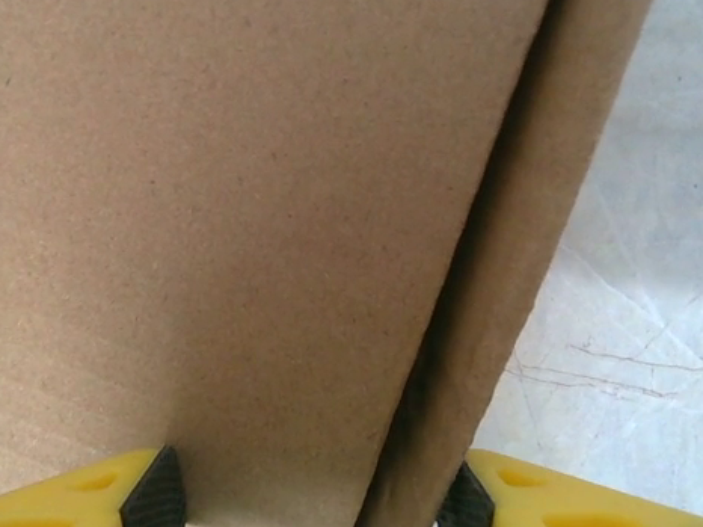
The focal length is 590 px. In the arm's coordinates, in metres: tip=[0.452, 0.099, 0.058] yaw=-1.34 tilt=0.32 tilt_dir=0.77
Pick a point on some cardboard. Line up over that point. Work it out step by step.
Cardboard: at (159, 145)
Going straight down, the gripper lands at: (307, 481)
Offset right in the image ≈ -0.020 m
Offset up in the image ≈ 0.052 m
Image right, in the arm's axes = (cos(yaw), sin(yaw)) = (cos(-1.34), sin(-1.34)) = (0.229, -0.973)
Image up, in the arm's axes = (-sin(yaw), cos(yaw)) = (0.973, 0.229)
Move = offset right × image right + offset up × image up = -0.020 × (0.229, -0.973) + 0.052 × (0.973, 0.229) = (0.046, 0.031) m
New position = tip + move = (0.452, 0.099) + (0.046, 0.031) = (0.498, 0.130) m
Distance to move = √(0.046² + 0.031²) = 0.055 m
Lined up already (within 0.02 m)? 0.055 ≥ 0.02, so no
